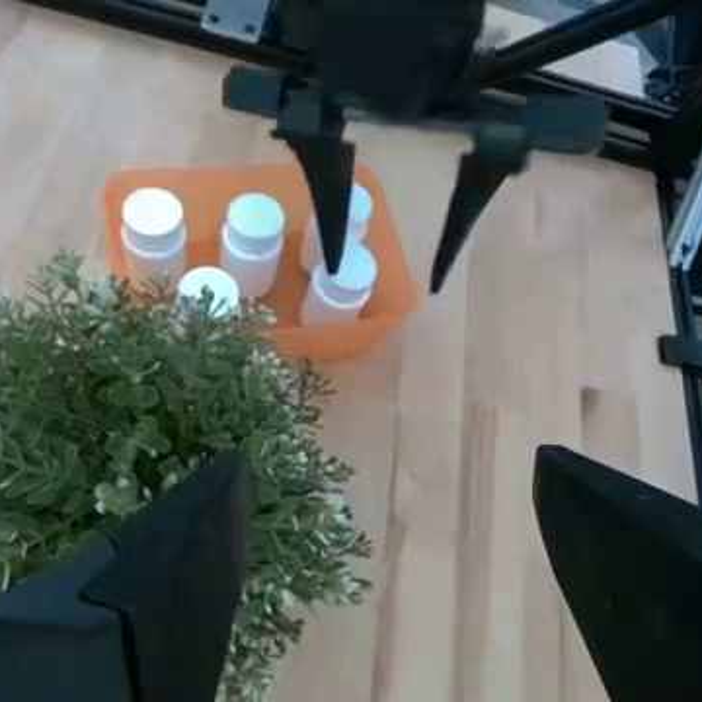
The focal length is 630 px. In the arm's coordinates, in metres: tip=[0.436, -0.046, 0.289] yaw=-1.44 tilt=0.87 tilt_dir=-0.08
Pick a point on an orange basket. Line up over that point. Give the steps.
Orange basket: at (201, 203)
Where the gripper would land: (282, 573)
Error right in the picture: about -0.041 m
Error up in the picture: about 0.277 m
Picture right, in the arm's axes = (cos(yaw), sin(yaw)) = (cos(-1.44), sin(-1.44)) = (0.130, -0.991)
Picture up, in the arm's axes = (-sin(yaw), cos(yaw)) = (0.991, 0.130)
Move = error right * picture right + error up * picture up = -0.041 * (0.130, -0.991) + 0.277 * (0.991, 0.130) = (0.269, 0.077) m
New position = tip + move = (0.436, -0.046) + (0.269, 0.077) = (0.705, 0.031) m
Distance to move = sqrt(0.269^2 + 0.077^2) = 0.280 m
Lined up already (within 0.02 m)? 0.280 >= 0.02, so no
